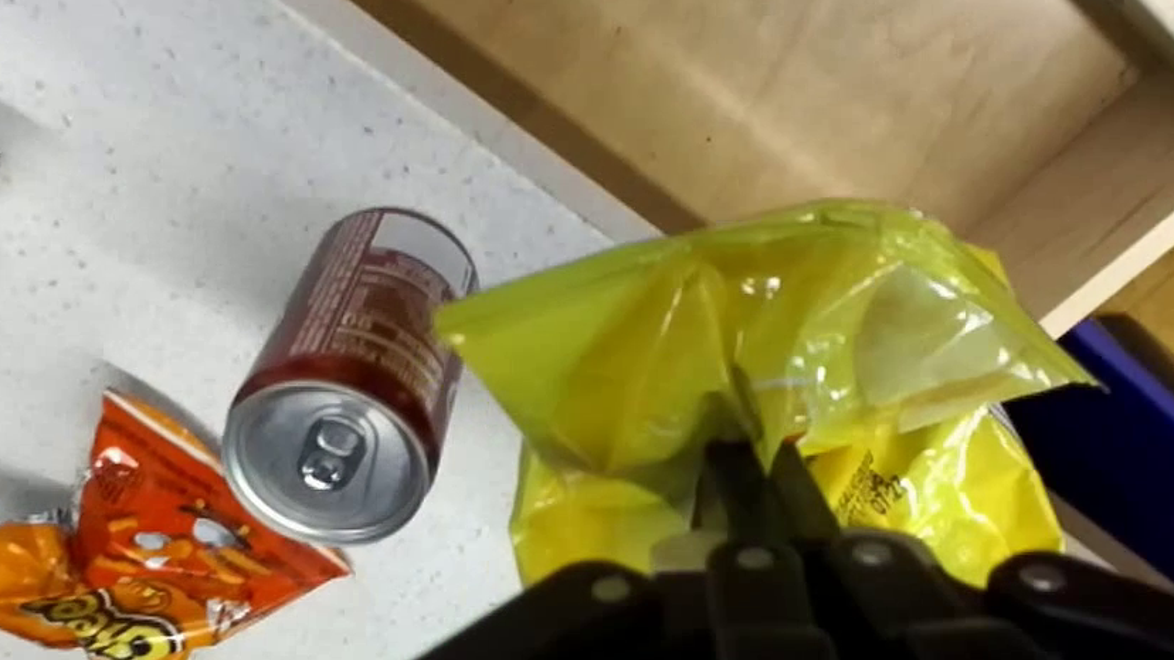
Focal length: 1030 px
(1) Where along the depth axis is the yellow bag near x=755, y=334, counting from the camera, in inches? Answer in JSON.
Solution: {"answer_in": 6.3}
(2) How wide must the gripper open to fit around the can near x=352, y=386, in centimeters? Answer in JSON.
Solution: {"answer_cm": 5.2}
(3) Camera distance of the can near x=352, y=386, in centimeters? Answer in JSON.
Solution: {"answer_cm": 25.6}
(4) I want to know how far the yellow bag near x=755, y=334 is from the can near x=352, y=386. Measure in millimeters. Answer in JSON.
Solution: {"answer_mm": 126}
